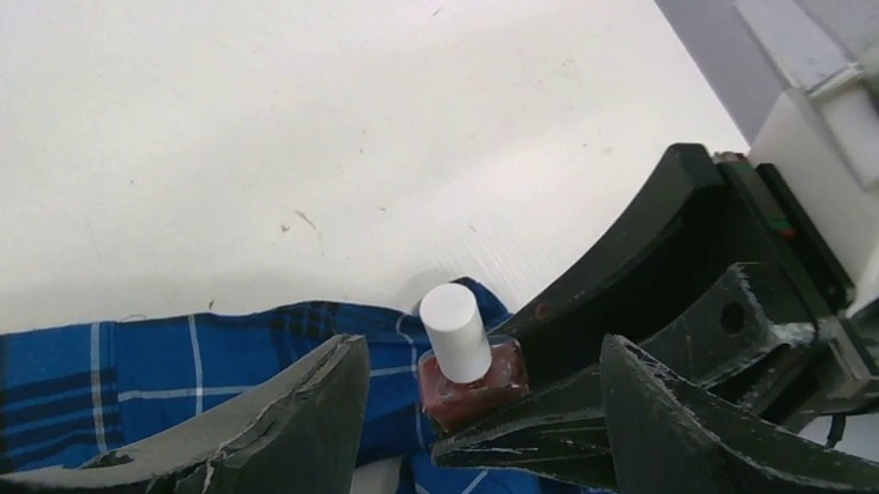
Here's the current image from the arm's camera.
**Question:** Suppose the picture is reflected across a vertical line. Would the plaid sleeve at 88,386 then sit to the right or left of the white cap at 450,317?
(a) left (b) right
**Answer:** (b) right

**Question:** If this were one lens of a stereo pair, which would show the larger disparity between left and right images: the bottle at 471,371 or the plaid sleeve at 88,386?
(a) the plaid sleeve (b) the bottle
**Answer:** (b) the bottle

**Question:** Picture this frame reflected across its horizontal center line. On which side of the plaid sleeve at 88,386, left or right, does the bottle at 471,371 land?
(a) right (b) left
**Answer:** (a) right

